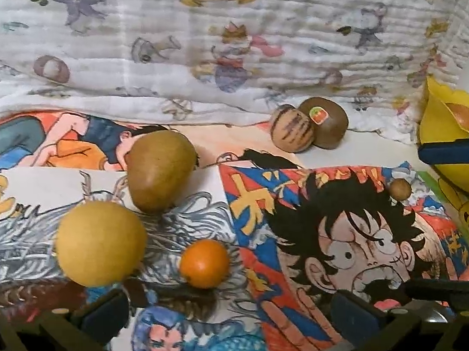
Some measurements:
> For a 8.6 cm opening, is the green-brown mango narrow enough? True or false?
true
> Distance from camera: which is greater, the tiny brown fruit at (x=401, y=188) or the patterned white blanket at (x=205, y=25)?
the tiny brown fruit
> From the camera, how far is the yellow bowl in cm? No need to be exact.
~36 cm
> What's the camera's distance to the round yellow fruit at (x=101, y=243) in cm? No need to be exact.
~18 cm
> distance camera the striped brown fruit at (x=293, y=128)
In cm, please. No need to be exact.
~32 cm
